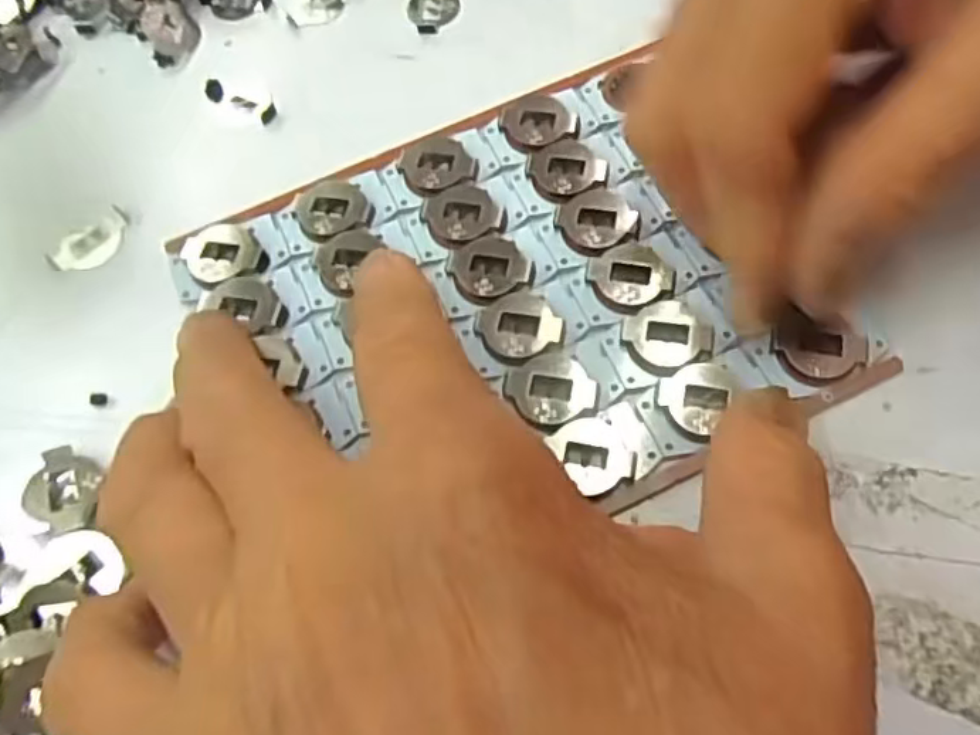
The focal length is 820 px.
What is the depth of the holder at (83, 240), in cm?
21.9
